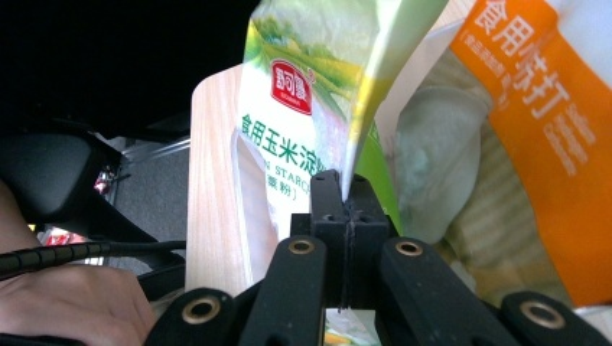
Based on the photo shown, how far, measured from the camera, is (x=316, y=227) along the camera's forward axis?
0.256ft

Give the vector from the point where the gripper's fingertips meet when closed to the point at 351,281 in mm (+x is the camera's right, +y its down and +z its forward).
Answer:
(3, 21, -34)

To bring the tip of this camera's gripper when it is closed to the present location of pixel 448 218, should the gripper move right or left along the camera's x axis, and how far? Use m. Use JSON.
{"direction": "right", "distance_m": 0.055}

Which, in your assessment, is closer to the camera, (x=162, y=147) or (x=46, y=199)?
(x=46, y=199)

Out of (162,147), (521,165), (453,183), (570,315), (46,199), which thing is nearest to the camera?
(570,315)

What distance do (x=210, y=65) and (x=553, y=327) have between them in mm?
1018

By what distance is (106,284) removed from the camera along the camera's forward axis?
0.159m

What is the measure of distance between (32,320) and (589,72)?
211 millimetres

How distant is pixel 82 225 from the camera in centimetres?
33.9

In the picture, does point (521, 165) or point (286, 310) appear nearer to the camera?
point (286, 310)

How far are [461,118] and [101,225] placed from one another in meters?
0.395

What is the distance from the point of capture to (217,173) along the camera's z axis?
0.979ft

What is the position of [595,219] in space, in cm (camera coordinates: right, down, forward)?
(7.8, 1.3, 8.4)

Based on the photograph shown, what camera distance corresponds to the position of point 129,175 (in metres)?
1.283

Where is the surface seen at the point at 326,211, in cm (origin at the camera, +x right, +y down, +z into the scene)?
(0.6, 1.0, 8.3)

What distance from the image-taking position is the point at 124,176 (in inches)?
50.54

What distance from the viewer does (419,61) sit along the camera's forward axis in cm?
18.5

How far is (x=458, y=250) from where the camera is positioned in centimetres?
13.5

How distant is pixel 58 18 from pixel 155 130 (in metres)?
0.502

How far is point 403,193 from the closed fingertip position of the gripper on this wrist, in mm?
90

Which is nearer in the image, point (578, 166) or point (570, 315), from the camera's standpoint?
point (570, 315)

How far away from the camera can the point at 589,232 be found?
8.5cm

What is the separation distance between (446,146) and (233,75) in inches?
10.57

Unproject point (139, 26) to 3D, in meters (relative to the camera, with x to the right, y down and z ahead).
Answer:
(-0.431, -0.379, 0.806)

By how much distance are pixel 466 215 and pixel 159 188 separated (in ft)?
4.056

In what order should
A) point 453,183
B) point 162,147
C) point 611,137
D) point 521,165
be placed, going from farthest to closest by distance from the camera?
1. point 162,147
2. point 453,183
3. point 521,165
4. point 611,137

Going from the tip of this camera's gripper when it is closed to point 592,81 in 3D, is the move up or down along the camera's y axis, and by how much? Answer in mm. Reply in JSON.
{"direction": "up", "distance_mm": 34}
